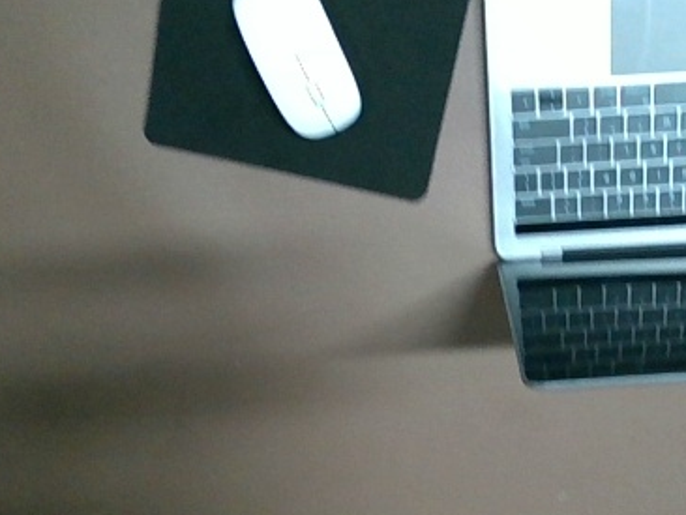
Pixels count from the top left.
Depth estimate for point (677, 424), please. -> 53.4 cm
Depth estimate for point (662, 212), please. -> 49.8 cm
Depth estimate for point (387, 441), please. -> 56.8 cm
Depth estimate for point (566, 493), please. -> 55.8 cm
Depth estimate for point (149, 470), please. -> 60.0 cm
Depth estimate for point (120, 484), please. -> 60.6 cm
